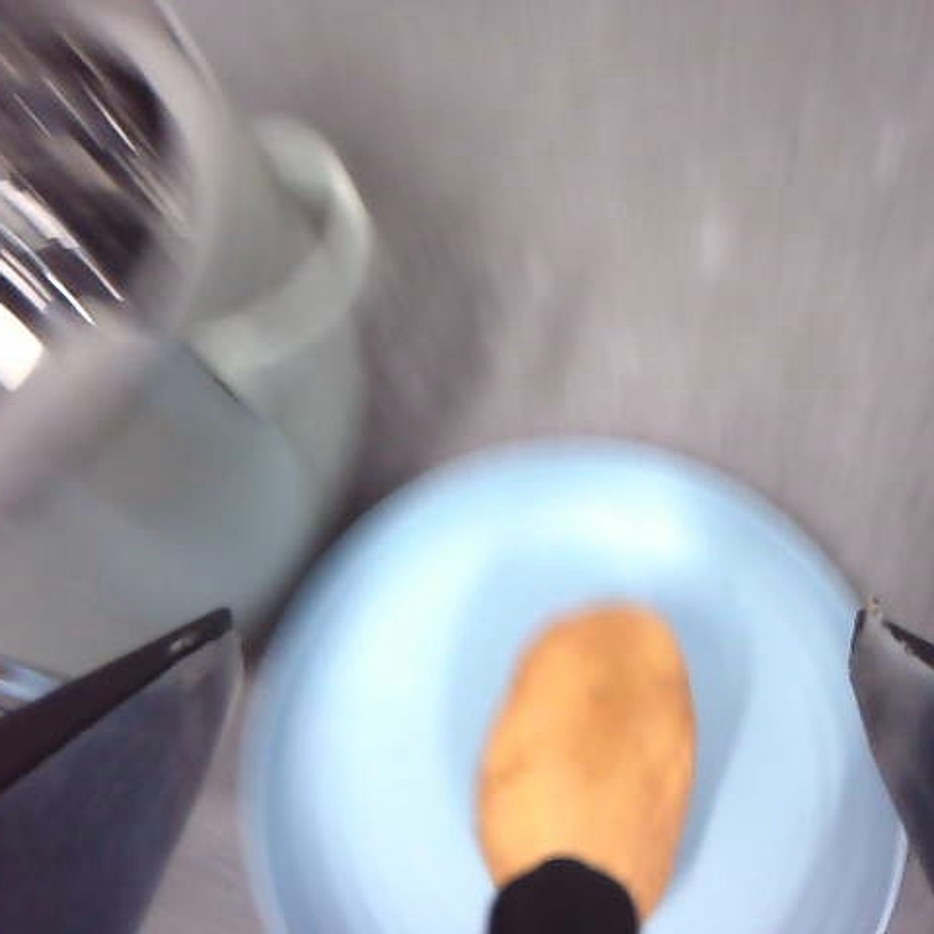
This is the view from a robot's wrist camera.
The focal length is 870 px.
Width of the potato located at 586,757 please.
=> The width of the potato located at 586,757 is 2.3 in.
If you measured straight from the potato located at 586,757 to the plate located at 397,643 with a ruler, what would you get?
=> The potato located at 586,757 and the plate located at 397,643 sit about 3.9 in from each other.
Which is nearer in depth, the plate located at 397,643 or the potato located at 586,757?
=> Of the plate located at 397,643 and the potato located at 586,757, nearest the camera position is the potato.
